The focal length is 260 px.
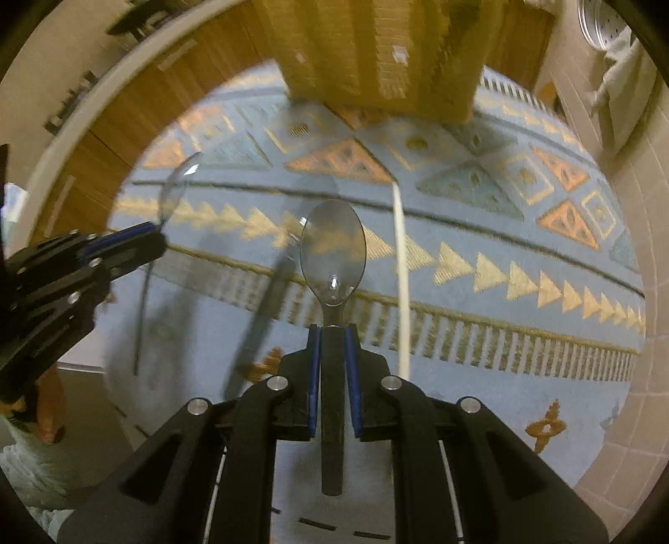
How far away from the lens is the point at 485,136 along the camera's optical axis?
0.177m

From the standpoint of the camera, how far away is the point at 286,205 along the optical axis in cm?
18.2

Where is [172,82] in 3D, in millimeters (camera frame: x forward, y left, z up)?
(434, 425, 500)

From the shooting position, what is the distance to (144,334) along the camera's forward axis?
0.564 feet

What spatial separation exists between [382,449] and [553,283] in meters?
0.165

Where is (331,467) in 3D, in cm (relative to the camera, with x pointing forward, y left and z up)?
(8.5, 0.1, -8.1)

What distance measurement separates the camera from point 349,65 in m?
0.160

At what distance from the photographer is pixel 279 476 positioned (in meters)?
0.131

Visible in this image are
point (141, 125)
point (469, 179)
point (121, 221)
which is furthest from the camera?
point (141, 125)

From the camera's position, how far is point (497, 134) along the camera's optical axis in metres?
0.177

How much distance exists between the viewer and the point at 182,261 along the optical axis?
18.3 cm

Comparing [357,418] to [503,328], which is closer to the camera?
[357,418]

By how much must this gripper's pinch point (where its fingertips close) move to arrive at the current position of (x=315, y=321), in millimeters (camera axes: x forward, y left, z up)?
(27, 12, 6)

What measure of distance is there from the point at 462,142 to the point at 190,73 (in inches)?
28.78

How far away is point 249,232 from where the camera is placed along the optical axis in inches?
7.08

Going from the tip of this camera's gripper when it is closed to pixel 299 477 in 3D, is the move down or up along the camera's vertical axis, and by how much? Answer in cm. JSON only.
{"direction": "down", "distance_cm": 9.9}

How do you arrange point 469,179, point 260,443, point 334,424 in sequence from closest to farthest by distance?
point 260,443 → point 334,424 → point 469,179

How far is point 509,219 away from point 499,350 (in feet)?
0.308

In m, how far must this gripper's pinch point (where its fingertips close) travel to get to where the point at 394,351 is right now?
0.039

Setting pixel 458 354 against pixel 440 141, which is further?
pixel 440 141

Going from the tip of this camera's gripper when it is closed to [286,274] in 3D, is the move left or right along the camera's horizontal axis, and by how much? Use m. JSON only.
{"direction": "left", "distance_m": 0.033}

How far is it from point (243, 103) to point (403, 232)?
0.226 m

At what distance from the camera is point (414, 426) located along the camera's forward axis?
59 mm

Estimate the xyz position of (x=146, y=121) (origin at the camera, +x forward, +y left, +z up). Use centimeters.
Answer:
(42.9, 46.8, 37.6)

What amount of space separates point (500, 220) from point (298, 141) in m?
0.173

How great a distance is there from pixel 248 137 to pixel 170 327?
0.594ft

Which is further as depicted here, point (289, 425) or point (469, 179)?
point (469, 179)
